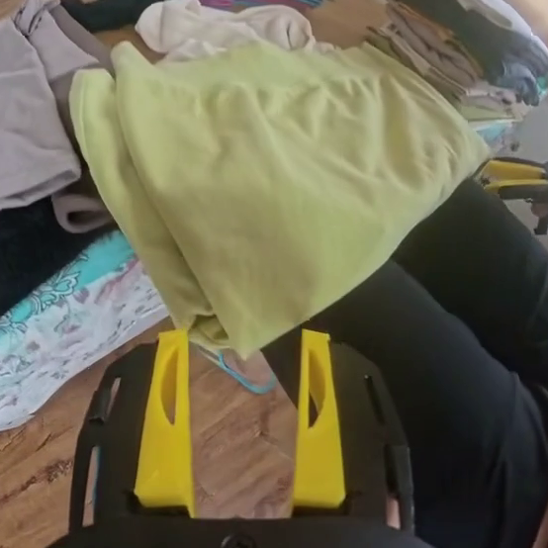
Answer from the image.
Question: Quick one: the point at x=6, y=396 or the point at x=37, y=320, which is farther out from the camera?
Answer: point at x=6, y=396

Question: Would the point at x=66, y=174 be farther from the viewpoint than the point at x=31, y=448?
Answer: no

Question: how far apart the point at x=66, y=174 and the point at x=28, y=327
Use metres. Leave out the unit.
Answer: 0.154

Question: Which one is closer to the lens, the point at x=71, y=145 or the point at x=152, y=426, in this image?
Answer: point at x=152, y=426

